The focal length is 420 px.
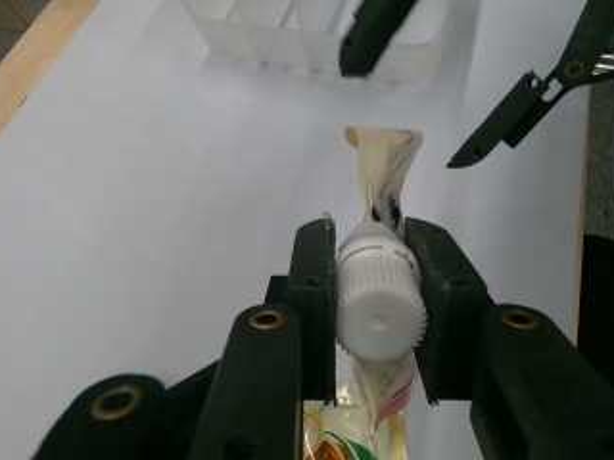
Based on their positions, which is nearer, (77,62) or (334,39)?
(334,39)

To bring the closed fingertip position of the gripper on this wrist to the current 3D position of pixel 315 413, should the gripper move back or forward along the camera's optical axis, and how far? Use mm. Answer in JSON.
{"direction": "forward", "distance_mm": 138}

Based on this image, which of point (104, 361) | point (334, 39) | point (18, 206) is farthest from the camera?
point (18, 206)

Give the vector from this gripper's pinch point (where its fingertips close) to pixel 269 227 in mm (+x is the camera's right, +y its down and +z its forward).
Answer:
(-43, -10, 204)

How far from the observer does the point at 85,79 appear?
0.41 meters

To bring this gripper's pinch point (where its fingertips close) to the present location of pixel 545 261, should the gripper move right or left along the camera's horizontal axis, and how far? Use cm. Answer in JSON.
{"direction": "right", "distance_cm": 14.8}

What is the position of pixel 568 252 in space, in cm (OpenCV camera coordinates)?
(18.0, 1.5, 27.7)

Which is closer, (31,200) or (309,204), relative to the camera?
(309,204)

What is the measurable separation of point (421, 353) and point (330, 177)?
0.25 metres

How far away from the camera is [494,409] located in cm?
6.7

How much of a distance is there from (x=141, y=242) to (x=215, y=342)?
10.2 cm

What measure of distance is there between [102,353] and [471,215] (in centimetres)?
27.8

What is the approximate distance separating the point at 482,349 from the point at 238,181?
28.7 cm

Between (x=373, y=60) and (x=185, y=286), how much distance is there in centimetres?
20.5

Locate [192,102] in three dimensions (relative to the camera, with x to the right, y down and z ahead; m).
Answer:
(-0.103, -0.115, 0.380)

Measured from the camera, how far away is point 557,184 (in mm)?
299

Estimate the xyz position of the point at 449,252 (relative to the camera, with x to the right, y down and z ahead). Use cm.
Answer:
(3.1, 0.5, 8.8)

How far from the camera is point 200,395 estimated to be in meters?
0.07

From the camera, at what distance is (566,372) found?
0.185ft

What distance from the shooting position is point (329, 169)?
331mm

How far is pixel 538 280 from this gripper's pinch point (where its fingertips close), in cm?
21.4

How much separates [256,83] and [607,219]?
2.767 feet

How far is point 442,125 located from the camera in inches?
13.14

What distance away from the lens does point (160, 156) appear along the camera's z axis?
35.9 centimetres

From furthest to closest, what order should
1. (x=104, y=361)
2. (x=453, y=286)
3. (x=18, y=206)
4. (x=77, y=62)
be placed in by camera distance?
(x=77, y=62)
(x=18, y=206)
(x=104, y=361)
(x=453, y=286)

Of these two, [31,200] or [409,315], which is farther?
[31,200]

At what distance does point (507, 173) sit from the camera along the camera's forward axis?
30.8cm
